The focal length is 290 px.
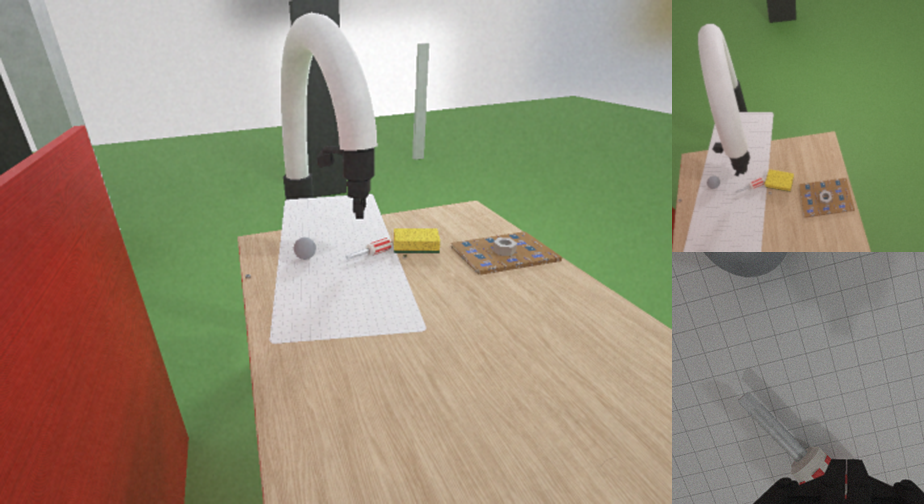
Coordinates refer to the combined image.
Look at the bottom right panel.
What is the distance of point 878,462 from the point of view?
0.188 m

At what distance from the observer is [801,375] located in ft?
0.614

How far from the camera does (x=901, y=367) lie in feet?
0.571

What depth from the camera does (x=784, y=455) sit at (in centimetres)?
19.9

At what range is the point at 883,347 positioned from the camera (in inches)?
6.86

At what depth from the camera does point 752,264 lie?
0.481 ft

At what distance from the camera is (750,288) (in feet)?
0.602

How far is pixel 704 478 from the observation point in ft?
0.699

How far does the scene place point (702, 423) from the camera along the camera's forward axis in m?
0.205
